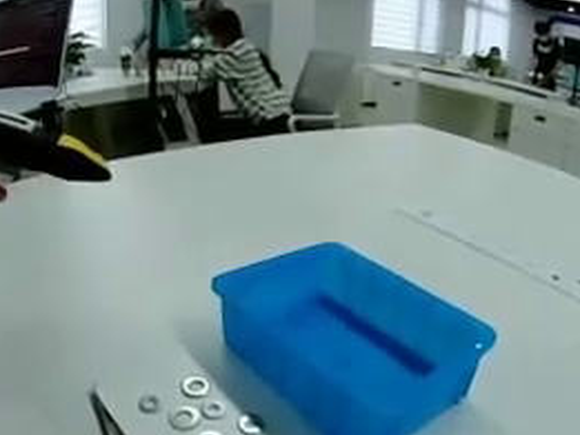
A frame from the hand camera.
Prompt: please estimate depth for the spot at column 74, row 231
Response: roughly 523 mm

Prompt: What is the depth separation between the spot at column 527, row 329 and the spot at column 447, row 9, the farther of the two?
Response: roughly 5273 mm

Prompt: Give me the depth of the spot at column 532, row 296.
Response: roughly 431 mm

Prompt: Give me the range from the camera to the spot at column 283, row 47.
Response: roughly 4354 mm

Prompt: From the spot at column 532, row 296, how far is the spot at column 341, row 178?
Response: roughly 384 mm

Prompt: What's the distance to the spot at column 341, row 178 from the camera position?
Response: roughly 749 mm

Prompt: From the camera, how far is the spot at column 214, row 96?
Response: roughly 2422 mm

